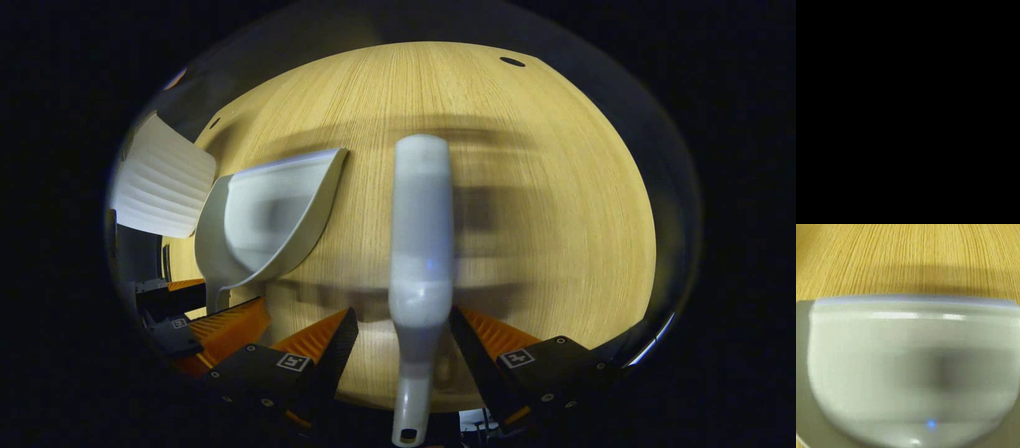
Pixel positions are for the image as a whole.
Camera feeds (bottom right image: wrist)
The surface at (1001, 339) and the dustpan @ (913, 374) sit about 0.07 m from each other.
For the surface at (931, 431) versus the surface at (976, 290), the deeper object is the surface at (976, 290).
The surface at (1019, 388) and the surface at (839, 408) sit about 0.12 m from each other.
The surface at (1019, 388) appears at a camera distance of 0.14 m.
